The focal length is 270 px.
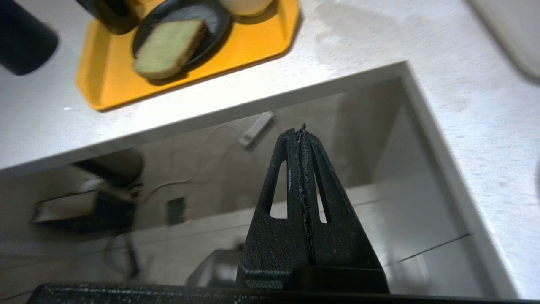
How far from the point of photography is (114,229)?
139.3 cm

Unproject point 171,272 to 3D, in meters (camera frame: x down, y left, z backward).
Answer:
(0.547, 0.455, -1.234)

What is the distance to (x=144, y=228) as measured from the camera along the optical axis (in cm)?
137.3

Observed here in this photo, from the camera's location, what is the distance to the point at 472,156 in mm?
299

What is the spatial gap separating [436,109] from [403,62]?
86 millimetres

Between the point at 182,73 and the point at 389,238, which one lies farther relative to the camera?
the point at 389,238

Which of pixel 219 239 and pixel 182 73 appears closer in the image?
pixel 182 73

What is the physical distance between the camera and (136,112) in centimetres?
45.8

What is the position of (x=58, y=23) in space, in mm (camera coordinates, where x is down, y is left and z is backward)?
(-310, 515, -649)

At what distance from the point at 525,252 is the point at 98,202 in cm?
139.1

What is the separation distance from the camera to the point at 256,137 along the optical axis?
4.592 feet

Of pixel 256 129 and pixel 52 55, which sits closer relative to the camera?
pixel 52 55

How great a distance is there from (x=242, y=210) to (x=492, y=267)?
1065 millimetres

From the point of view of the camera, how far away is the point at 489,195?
28.0 centimetres

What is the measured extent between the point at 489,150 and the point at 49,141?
661mm

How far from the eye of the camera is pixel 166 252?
128.5 cm

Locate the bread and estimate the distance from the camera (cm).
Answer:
(168, 48), 45.9 cm

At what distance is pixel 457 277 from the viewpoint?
1.410 feet
